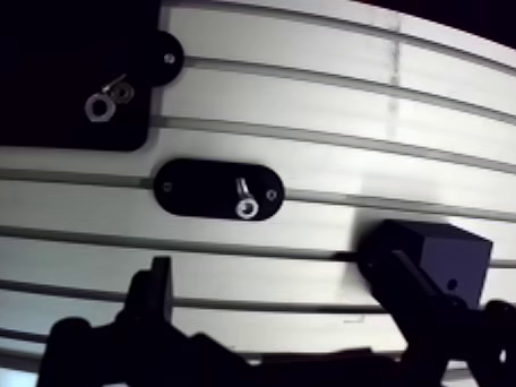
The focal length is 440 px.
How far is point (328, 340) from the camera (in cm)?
38.5
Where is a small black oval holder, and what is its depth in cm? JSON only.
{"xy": [217, 189], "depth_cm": 34.0}
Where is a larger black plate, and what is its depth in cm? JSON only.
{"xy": [36, 75], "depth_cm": 32.0}
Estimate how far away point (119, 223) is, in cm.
35.5
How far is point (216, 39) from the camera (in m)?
0.330
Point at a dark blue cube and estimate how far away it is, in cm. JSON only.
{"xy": [438, 260], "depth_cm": 29.9}
